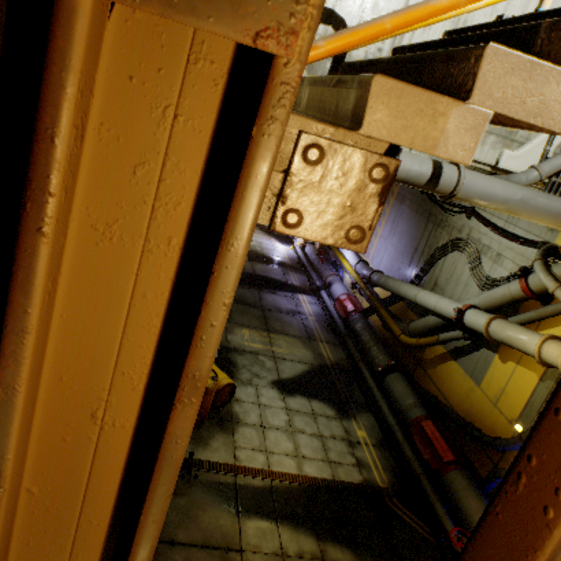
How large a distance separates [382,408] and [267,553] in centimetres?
567

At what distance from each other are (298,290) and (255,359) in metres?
6.23

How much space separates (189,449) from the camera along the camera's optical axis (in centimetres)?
962

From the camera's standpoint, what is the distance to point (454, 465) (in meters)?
10.9

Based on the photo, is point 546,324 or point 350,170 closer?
point 350,170

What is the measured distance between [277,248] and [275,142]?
73.9 feet

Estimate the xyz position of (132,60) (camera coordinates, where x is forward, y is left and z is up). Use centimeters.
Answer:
(94, 35, 51)

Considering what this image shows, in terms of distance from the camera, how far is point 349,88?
1933 mm

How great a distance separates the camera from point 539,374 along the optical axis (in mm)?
10366

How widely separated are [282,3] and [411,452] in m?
12.1

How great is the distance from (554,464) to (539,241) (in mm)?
10713

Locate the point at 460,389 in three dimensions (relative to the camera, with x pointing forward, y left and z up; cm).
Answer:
(1264, -477, -280)

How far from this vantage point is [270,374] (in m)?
13.0

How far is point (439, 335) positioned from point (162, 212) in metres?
12.6

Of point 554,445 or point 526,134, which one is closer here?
point 554,445

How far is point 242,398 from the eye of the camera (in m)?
11.6

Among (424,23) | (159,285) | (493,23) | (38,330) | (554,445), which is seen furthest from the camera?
(424,23)

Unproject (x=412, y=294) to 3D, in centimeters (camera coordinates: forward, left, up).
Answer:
(1333, -382, -32)

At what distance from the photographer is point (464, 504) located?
1014 cm

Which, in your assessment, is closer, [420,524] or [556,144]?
[556,144]

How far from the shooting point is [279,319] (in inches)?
637

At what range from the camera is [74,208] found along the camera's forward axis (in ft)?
3.49

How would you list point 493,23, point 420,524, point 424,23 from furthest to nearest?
point 420,524 > point 424,23 > point 493,23
